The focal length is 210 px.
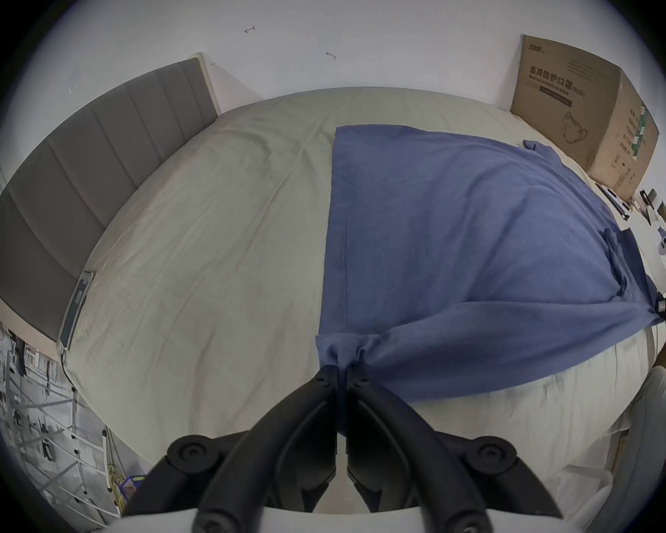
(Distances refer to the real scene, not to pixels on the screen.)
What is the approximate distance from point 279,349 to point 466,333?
0.13m

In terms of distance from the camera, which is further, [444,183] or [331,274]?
[444,183]

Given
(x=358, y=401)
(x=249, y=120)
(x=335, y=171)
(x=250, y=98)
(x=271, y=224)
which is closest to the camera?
(x=358, y=401)

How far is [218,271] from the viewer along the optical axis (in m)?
0.19

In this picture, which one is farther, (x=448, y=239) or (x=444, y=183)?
(x=444, y=183)

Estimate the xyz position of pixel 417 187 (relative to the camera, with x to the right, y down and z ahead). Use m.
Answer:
(0.098, -0.094, 0.227)

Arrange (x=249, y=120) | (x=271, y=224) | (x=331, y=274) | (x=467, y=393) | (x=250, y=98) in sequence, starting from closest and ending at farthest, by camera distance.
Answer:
(x=467, y=393) → (x=331, y=274) → (x=271, y=224) → (x=249, y=120) → (x=250, y=98)

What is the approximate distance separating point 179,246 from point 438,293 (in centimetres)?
28.8

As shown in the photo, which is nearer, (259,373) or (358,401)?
(358,401)

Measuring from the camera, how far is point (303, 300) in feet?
0.53

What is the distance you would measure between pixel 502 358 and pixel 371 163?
26.8cm

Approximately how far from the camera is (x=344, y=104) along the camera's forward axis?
49.6 cm

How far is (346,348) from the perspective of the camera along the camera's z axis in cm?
11.7

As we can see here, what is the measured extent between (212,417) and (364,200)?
9.67 inches

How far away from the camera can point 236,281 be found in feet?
0.59

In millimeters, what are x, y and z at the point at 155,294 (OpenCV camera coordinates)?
(-200, 29, 184)

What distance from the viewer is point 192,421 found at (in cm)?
11.1

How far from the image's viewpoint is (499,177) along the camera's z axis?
23.1 centimetres

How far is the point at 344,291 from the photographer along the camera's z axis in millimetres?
164

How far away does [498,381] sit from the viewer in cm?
10.5

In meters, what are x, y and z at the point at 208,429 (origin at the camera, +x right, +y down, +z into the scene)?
(-0.094, 0.119, 0.108)

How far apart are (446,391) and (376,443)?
81 mm

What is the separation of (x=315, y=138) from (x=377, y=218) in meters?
0.24
